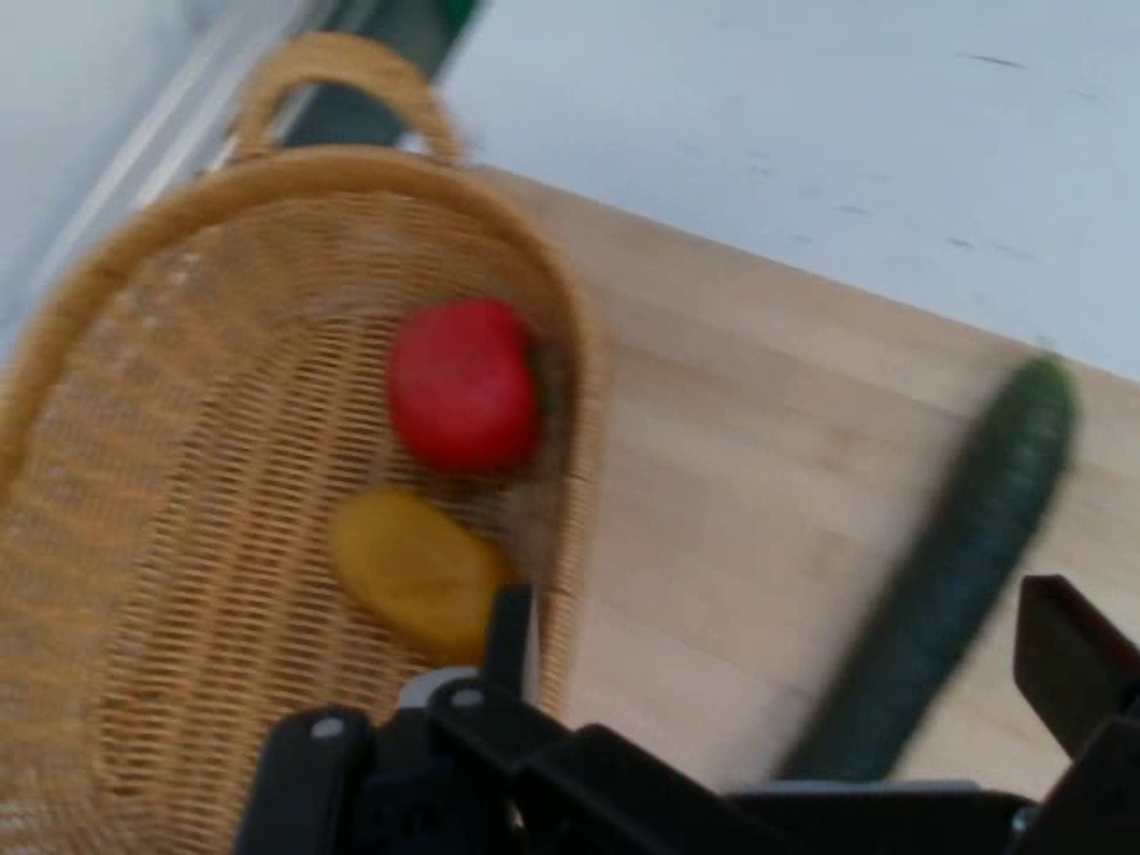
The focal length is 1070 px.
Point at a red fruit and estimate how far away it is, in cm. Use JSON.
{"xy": [465, 382], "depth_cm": 42.8}
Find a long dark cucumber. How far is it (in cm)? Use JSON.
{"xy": [944, 590], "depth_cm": 40.4}
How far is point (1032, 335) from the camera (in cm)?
50.3
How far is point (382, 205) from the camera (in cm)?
50.0
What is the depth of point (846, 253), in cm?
53.9
